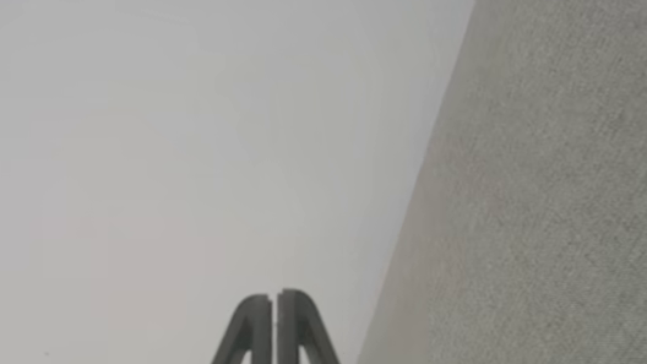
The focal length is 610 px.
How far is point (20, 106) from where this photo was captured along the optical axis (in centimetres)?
47.5

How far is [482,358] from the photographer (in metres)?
0.278

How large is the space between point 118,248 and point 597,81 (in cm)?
43.6

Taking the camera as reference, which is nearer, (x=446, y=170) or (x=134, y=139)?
(x=446, y=170)

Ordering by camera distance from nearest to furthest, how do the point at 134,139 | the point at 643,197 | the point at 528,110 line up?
1. the point at 643,197
2. the point at 528,110
3. the point at 134,139

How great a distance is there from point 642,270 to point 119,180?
1.399 ft

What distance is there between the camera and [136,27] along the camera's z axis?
471mm

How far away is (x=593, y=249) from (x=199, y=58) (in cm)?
35.7

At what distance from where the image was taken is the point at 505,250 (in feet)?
0.893

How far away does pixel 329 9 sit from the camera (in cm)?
49.6

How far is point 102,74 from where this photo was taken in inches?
18.93

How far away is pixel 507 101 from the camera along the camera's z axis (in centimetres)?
29.4

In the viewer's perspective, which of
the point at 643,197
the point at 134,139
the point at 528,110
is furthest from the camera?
the point at 134,139

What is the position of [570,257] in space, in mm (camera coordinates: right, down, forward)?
(88, 28, 226)

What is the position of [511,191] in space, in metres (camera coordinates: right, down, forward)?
(0.081, 0.005, 0.274)

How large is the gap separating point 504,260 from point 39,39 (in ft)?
1.261

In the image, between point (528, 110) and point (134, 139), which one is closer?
point (528, 110)

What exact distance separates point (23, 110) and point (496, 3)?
0.367 m

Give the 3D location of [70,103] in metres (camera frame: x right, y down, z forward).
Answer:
(-0.208, -0.064, 0.484)

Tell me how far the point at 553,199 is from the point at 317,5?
306 millimetres

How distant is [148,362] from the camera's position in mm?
595

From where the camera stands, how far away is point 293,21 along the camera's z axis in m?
0.494
